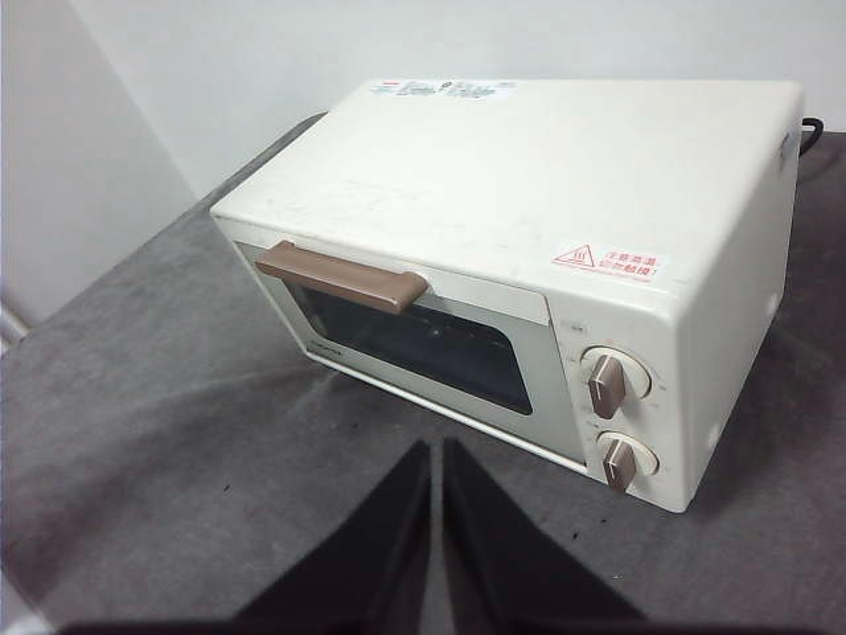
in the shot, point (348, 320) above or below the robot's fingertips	above
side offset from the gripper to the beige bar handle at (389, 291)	left 1 inch
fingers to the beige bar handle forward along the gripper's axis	9 inches
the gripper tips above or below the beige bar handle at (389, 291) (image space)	below
